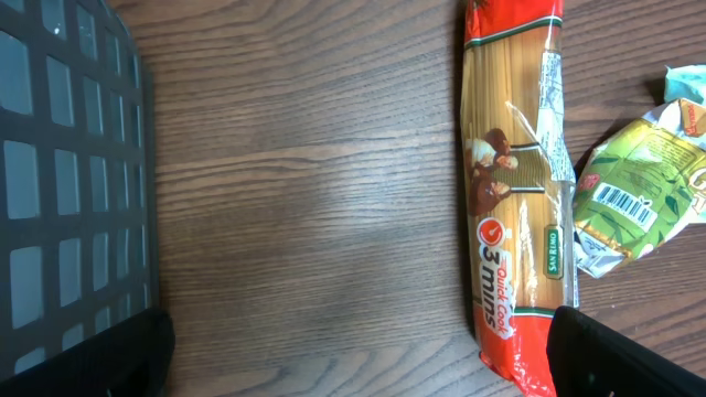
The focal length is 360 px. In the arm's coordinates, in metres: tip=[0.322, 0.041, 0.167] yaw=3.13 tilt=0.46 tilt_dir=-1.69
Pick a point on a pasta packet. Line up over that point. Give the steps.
Pasta packet: pixel (521, 180)
Spot straight below the gripper: (340, 245)
Error right in the picture ≈ 0.110 m
Error up in the picture ≈ 0.047 m
Picture right, in the arm's axes = (cos(yaw), sin(yaw)) = (cos(3.13), sin(3.13)) = (-1.000, 0.012)
Picture up, in the arm's axes = (-sin(yaw), cos(yaw)) = (-0.012, -1.000)
Move = error right × picture right + error up × picture up = 0.110 × (-1.000, 0.012) + 0.047 × (-0.012, -1.000) = (-0.111, -0.046) m
Target = tip + move = (0.322, 0.041) + (-0.111, -0.046) = (0.211, -0.005) m
Distance to move = √((-0.111)² + (-0.046)²) = 0.120 m
Lined up to begin with (within 0.02 m)? 0.120 ≥ 0.02, so no
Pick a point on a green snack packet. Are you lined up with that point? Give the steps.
Green snack packet: pixel (641, 192)
Spot straight below the gripper: (340, 245)
Error right in the picture ≈ 0.199 m
Error up in the picture ≈ 0.040 m
Picture right, in the arm's axes = (cos(yaw), sin(yaw)) = (cos(3.13), sin(3.13)) = (-1.000, 0.012)
Picture up, in the arm's axes = (-sin(yaw), cos(yaw)) = (-0.012, -1.000)
Move = error right × picture right + error up × picture up = 0.199 × (-1.000, 0.012) + 0.040 × (-0.012, -1.000) = (-0.199, -0.038) m
Target = tip + move = (0.322, 0.041) + (-0.199, -0.038) = (0.123, 0.003) m
Distance to move = √((-0.199)² + (-0.038)²) = 0.203 m
Lined up (within 0.02 m)? 0.203 ≥ 0.02, so no
